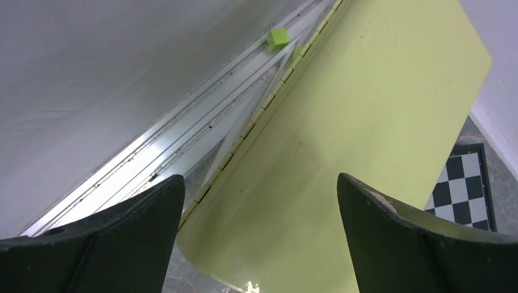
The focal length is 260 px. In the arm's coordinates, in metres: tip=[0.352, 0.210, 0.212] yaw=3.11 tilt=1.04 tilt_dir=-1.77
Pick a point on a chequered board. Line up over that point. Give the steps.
Chequered board: at (459, 201)
Going straight down, the gripper lands at: (259, 180)
Error right in the picture ≈ 0.366 m
Error up in the picture ≈ -0.032 m
Picture right, in the arm's axes = (cos(yaw), sin(yaw)) = (cos(3.11), sin(3.11)) = (-1.000, 0.032)
Picture up, in the arm's axes = (-sin(yaw), cos(yaw)) = (-0.032, -1.000)
Move = error right · picture right + error up · picture up = 0.366 · (-1.000, 0.032) + (-0.032) · (-0.032, -1.000) = (-0.365, 0.044) m
Goal = tip + move = (0.352, 0.210) + (-0.365, 0.044) = (-0.013, 0.254) m
Distance to move = √((-0.365)² + 0.044²) = 0.368 m
Lined up to begin with (within 0.02 m)? 0.368 ≥ 0.02, so no
